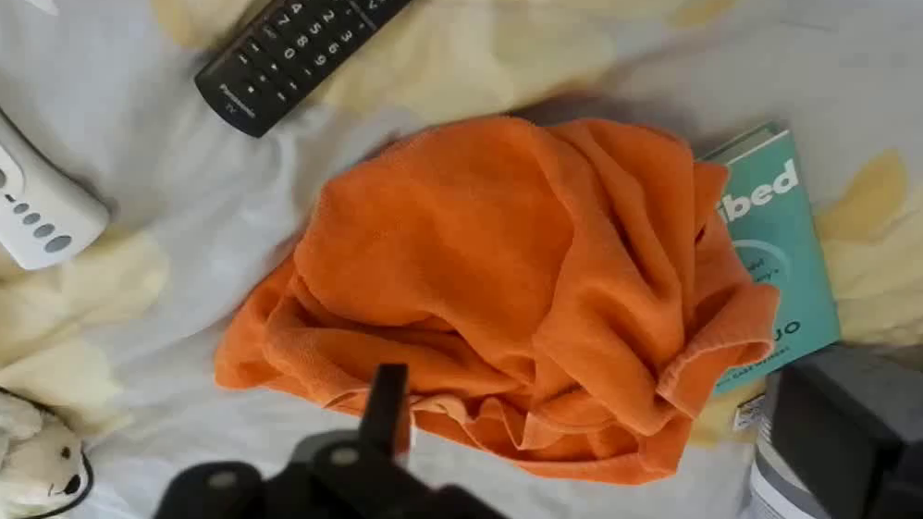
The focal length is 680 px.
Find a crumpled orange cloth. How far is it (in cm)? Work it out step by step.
Position in the image: (473, 237)
Edge pixels: (310, 222), (768, 352)
Size in pixels = sqrt((768 - 310)^2 + (352 - 222)^2) = 476 px
True size: about 30.6 cm
Distance from the camera = focal length * true size / size in pixels = 680 * 30.6 / 476 = 43.7 cm
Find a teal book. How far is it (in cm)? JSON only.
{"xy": [774, 248], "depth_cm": 54.1}
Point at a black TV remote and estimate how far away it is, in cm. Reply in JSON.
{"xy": [306, 53], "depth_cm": 39.4}
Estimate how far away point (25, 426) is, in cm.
50.6
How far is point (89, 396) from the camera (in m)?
0.528
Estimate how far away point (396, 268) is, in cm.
42.2
